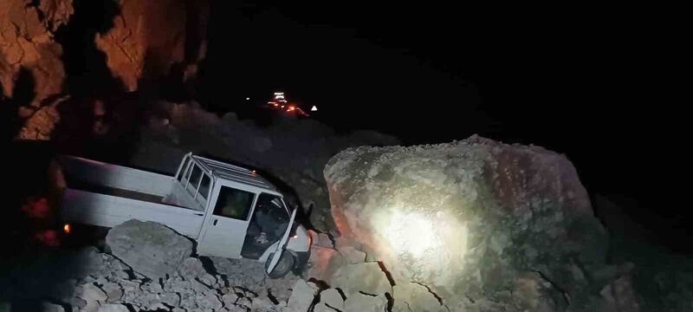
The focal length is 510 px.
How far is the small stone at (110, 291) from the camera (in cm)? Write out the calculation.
Edge pixels: (104, 300), (123, 293)
True size ≈ 28.2 cm
Size in the image = √((123 − 104)² + (300 − 293)²) = 20 px
Depth = focal length × true size / size in the image = 510 × 28.2 / 20 = 719.1 cm
